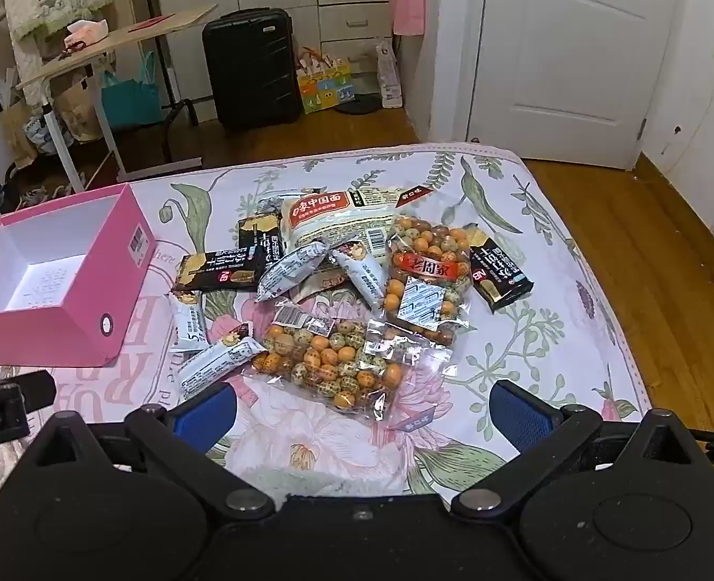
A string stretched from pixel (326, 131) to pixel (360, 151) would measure one hundred eight centimetres.
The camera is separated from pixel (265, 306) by forty-two centimetres.
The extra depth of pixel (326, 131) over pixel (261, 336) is one hundred twenty-two centimetres.
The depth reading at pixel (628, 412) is thirty-five centimetres.
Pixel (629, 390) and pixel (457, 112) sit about one hundred twenty-three centimetres from each other.
